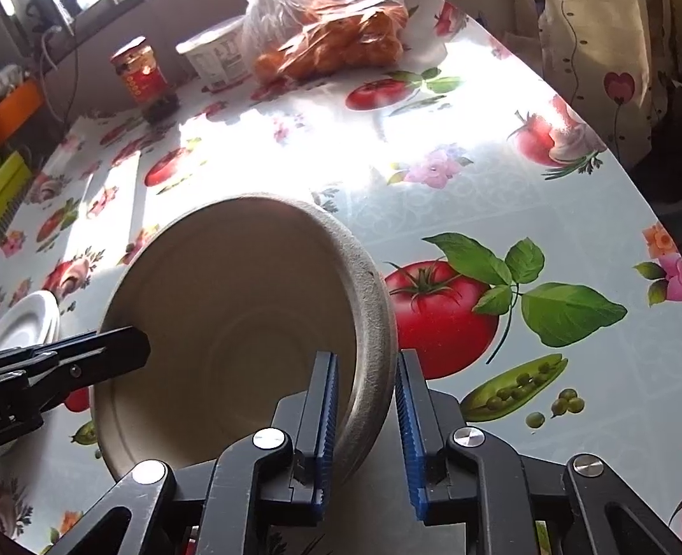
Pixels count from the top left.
Is pixel column 608, row 157 nearer to the point the photo was taken from than pixel column 128, row 103?

yes

How far away from the viewer does the bowl at column 235, row 313 sit? I need it in cm.

18.0 cm from the camera.

Need the camera-distance difference: pixel column 625, row 100 minus pixel column 88, row 451. I need it in cm.

The gap is 14.5 cm.

Is pixel column 345, row 256 farther from the camera than pixel column 292, row 230, or is it the other way around?

It would be pixel column 292, row 230.

Work out how far pixel column 200, row 278 is from the camera's viewpoint. I need it in cm.

17.5 cm from the camera.

